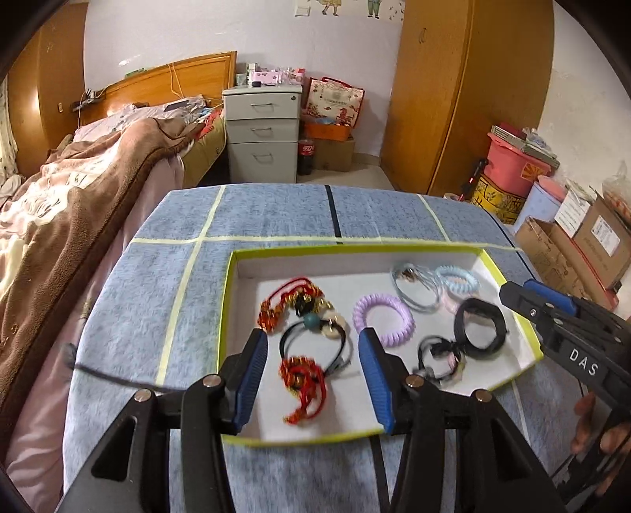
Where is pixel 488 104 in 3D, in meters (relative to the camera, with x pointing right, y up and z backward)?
(0.741, 0.704, -0.626)

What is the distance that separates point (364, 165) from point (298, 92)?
0.847 m

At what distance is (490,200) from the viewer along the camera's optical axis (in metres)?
0.818

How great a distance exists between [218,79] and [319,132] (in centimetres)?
76.0

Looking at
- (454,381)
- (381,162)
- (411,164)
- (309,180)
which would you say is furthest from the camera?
(381,162)

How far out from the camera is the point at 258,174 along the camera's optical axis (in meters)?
1.273

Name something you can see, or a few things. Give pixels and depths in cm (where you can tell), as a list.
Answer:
- teal bead (313, 322): 18.5 cm
- black band (479, 330)
- purple coil tie (385, 320)
- bed (79, 190)
- light-blue coil tie (457, 279)

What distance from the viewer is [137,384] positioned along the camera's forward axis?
0.137 meters

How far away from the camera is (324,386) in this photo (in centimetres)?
14.7

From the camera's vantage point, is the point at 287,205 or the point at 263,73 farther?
the point at 263,73

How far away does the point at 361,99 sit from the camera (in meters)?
1.209

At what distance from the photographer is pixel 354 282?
22.6 centimetres

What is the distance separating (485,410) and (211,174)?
1.480m

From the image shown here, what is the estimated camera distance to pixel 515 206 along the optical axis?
779 millimetres

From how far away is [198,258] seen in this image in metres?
0.233

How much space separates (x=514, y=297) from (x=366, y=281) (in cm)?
13.7

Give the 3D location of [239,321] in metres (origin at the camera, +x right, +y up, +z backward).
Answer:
(-0.058, -0.040, -0.187)

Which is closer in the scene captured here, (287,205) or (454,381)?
(454,381)
